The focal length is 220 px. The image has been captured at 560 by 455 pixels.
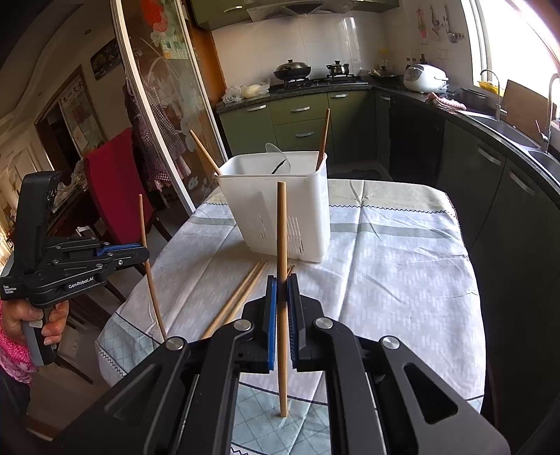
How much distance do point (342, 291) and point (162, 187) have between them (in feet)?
4.592

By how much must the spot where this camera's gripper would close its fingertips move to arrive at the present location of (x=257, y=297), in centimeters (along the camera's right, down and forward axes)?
(-3.2, 6.0, 17.5)

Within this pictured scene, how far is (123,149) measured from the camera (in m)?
0.846

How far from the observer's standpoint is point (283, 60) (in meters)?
1.577

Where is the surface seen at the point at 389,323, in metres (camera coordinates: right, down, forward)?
(0.141, 0.117, 0.228)

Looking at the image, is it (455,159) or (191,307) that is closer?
(191,307)

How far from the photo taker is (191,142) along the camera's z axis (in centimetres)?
110.3

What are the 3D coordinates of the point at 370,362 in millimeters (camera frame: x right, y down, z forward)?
(35, 49, 65)

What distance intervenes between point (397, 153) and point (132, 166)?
1.700 metres

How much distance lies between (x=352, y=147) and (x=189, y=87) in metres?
1.367

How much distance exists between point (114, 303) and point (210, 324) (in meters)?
1.577

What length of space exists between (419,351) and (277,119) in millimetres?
1688

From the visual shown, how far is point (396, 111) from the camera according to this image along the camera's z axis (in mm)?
1097

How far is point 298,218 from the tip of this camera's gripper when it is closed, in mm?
151

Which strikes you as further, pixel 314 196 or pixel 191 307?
pixel 191 307

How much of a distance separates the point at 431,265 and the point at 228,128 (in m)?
1.691

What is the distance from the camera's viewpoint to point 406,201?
1.258 ft

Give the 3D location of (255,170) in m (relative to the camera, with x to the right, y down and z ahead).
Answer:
(-0.033, -0.088, 0.308)

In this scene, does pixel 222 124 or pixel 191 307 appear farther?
pixel 222 124

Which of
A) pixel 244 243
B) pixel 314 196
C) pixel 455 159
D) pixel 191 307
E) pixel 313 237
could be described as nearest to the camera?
pixel 314 196

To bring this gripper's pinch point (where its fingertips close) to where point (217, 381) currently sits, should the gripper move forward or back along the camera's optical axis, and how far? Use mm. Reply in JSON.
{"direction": "back", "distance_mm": 78}

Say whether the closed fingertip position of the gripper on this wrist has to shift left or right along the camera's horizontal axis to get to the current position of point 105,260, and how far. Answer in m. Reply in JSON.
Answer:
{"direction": "left", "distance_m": 0.161}

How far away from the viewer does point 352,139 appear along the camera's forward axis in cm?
162.5

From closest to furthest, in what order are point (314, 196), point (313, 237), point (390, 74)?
point (314, 196) < point (313, 237) < point (390, 74)

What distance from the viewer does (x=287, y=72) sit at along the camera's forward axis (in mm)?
1389

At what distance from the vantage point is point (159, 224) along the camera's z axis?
1303mm

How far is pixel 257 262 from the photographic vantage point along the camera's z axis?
354mm
